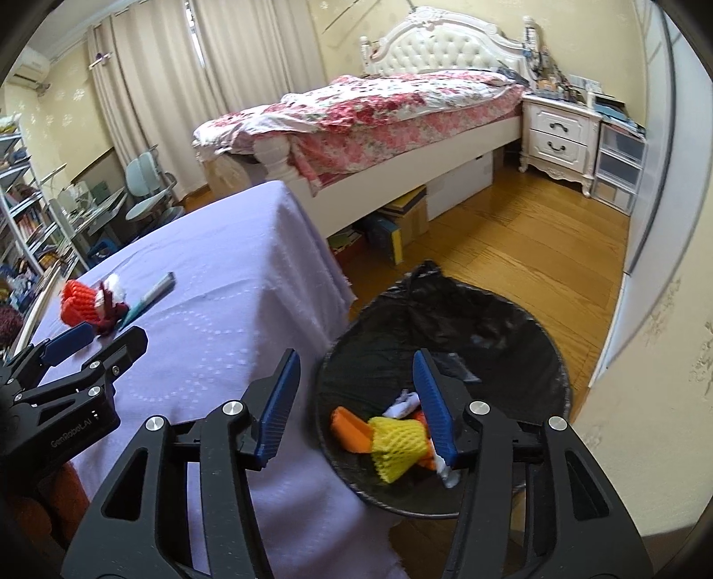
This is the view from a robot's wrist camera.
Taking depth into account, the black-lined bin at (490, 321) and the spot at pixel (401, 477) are 22.0 centimetres apart.
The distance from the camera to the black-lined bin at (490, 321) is 31.7 centimetres.
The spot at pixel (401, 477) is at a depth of 25.8 centimetres.
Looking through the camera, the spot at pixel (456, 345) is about 34.7 centimetres away.
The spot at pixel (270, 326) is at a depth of 20.8 centimetres.
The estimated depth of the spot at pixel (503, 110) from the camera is 113.3 centimetres.
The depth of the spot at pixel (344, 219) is 90.2 centimetres.
